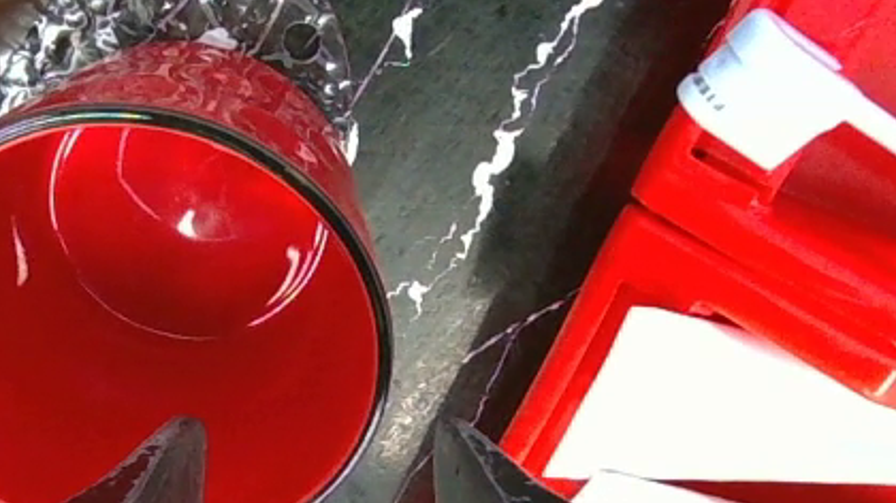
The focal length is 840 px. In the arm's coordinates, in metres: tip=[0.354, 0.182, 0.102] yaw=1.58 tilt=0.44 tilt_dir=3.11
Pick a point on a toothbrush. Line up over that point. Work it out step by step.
Toothbrush: pixel (773, 90)
Spot straight below the gripper: (322, 403)
Error right in the picture ≈ 0.087 m
Error up in the picture ≈ 0.055 m
Picture right, in the arm's axes = (cos(yaw), sin(yaw)) = (cos(1.58), sin(1.58)) = (-0.009, 1.000)
Picture up, in the arm's axes = (-sin(yaw), cos(yaw)) = (-1.000, -0.009)
Move = error right × picture right + error up × picture up = 0.087 × (-0.009, 1.000) + 0.055 × (-1.000, -0.009) = (-0.056, 0.087) m
Goal = tip + move = (0.354, 0.182) + (-0.056, 0.087) = (0.298, 0.269) m
Distance to move = √((-0.056)² + 0.087²) = 0.103 m
Already lined up (within 0.02 m)? 0.103 ≥ 0.02, so no
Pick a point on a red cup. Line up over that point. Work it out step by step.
Red cup: pixel (141, 254)
Spot straight below the gripper: (322, 403)
Error right in the picture ≈ -0.046 m
Error up in the picture ≈ 0.008 m
Picture right, in the arm's axes = (cos(yaw), sin(yaw)) = (cos(1.58), sin(1.58)) = (-0.009, 1.000)
Picture up, in the arm's axes = (-sin(yaw), cos(yaw)) = (-1.000, -0.009)
Move = error right × picture right + error up × picture up = -0.046 × (-0.009, 1.000) + 0.008 × (-1.000, -0.009) = (-0.008, -0.046) m
Goal = tip + move = (0.354, 0.182) + (-0.008, -0.046) = (0.346, 0.136) m
Distance to move = √((-0.008)² + (-0.046)²) = 0.047 m
Already lined up (within 0.02 m)? 0.047 ≥ 0.02, so no
